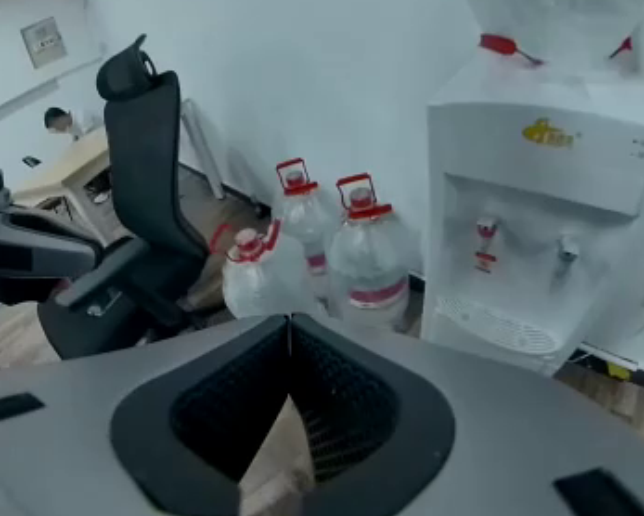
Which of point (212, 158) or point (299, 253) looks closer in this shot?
point (299, 253)

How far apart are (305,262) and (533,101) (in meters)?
0.697

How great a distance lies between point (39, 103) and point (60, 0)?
4.301 feet

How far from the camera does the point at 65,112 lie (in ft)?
6.187

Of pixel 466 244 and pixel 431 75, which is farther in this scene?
pixel 431 75

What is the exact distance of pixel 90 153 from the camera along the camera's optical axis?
3.083 ft

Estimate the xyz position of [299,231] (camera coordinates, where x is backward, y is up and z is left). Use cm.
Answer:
(-90.9, 8.6, 7.2)

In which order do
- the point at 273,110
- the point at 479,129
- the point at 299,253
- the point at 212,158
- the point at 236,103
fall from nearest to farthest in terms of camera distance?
1. the point at 479,129
2. the point at 299,253
3. the point at 273,110
4. the point at 236,103
5. the point at 212,158

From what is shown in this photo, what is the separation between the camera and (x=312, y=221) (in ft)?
2.942

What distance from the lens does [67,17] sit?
5.493ft

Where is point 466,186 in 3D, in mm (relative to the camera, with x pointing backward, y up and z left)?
(-354, 88, -199)

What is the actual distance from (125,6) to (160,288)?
2120 mm

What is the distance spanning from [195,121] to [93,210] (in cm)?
90.3

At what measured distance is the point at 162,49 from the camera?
47.77 inches

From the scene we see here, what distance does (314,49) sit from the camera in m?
0.650

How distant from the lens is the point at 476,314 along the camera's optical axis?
20.11 inches

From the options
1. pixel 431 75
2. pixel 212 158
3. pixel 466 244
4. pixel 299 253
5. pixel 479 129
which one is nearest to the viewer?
pixel 479 129

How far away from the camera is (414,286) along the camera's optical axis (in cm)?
106.5

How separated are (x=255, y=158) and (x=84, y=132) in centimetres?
225.3

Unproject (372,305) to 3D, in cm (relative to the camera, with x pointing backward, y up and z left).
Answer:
(-87.7, -14.6, -15.2)

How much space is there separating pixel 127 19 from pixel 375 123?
2.183 metres

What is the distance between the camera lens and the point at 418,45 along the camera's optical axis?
47.7 cm

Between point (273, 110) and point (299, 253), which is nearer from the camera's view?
point (299, 253)
